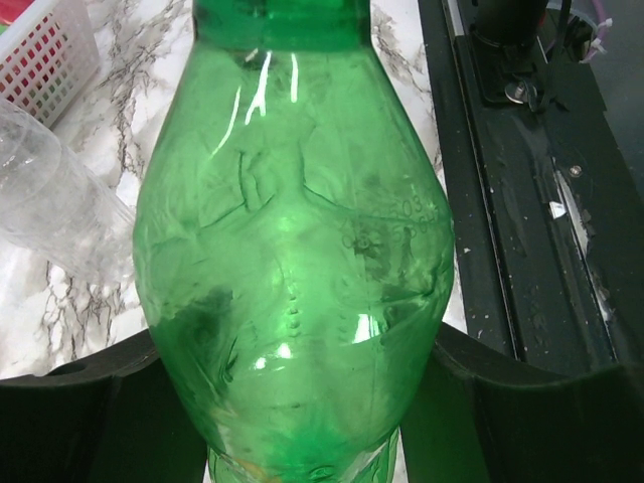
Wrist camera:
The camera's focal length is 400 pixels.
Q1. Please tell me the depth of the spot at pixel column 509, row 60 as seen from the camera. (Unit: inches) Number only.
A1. 15.8

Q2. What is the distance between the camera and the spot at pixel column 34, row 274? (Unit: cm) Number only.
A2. 33.1

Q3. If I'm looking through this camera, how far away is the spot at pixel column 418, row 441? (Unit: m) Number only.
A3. 0.098

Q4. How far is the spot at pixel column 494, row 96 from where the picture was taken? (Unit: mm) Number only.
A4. 386

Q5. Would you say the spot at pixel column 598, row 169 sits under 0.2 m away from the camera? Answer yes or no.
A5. no

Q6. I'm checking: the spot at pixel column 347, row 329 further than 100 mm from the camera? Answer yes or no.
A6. no

